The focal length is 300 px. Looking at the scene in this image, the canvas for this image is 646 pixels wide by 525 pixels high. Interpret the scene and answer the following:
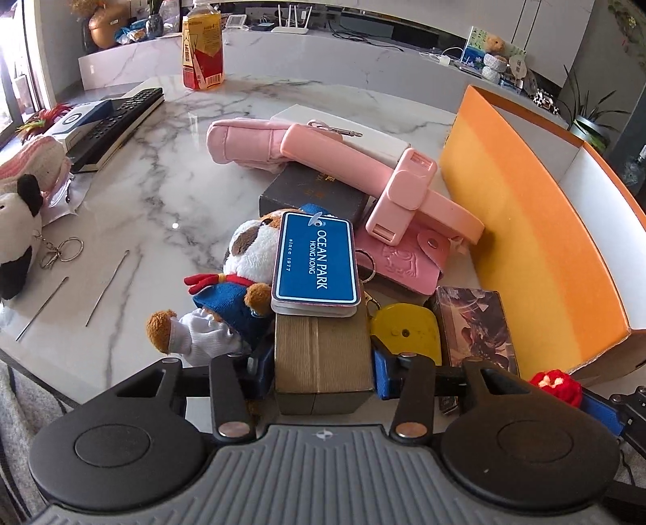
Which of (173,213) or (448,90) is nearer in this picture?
(173,213)

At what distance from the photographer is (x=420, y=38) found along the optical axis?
1322 millimetres

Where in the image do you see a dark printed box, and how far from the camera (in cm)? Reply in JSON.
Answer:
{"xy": [477, 323], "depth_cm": 18.5}

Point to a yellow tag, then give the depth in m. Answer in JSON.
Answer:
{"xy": [403, 326], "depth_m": 0.182}

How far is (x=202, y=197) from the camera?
0.257 m

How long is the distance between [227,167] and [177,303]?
0.521 feet

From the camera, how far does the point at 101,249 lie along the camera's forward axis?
8.20 inches

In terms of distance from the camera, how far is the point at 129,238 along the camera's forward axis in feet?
0.719

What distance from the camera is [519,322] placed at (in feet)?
0.576

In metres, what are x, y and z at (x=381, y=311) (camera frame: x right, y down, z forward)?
(0.036, 0.026, 0.187)

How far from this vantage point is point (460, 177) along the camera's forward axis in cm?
27.8

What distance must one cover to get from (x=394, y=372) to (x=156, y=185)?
0.278 meters

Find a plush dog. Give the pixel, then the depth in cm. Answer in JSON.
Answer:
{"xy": [226, 299], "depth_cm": 14.4}

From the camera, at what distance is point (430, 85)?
1321 millimetres

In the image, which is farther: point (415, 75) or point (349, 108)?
point (415, 75)

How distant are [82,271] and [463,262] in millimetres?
329

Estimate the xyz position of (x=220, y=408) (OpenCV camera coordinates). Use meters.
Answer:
(-0.026, 0.035, 0.068)

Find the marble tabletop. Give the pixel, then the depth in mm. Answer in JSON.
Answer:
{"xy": [161, 202], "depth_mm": 248}

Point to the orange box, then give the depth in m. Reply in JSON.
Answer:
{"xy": [536, 242], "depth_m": 0.163}

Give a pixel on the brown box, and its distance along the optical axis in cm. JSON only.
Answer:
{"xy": [320, 355], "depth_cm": 12.0}

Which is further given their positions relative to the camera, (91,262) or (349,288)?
(91,262)

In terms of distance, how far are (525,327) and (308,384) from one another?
6.02 inches

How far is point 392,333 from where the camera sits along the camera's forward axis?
0.179m
